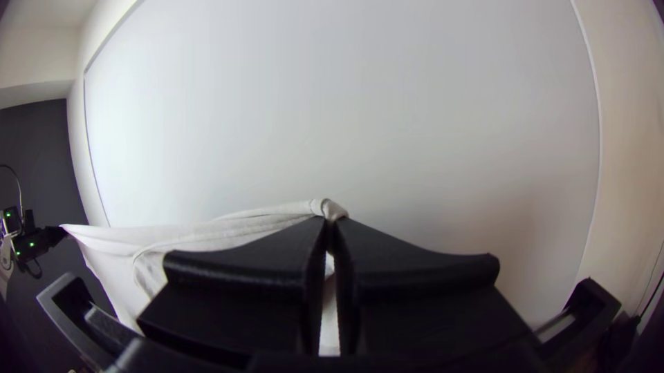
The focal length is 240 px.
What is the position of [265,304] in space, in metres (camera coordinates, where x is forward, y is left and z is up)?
(0.037, 0.012, -0.028)

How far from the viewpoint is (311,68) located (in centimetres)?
21.1

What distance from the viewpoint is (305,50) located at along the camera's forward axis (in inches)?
8.26

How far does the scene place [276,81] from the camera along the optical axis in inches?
8.47

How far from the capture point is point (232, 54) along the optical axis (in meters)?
0.219

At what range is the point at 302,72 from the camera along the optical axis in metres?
0.212

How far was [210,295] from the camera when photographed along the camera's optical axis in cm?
3.7

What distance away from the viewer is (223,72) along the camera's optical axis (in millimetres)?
221

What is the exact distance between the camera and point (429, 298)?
0.126 ft

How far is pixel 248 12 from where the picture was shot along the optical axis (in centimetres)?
21.2
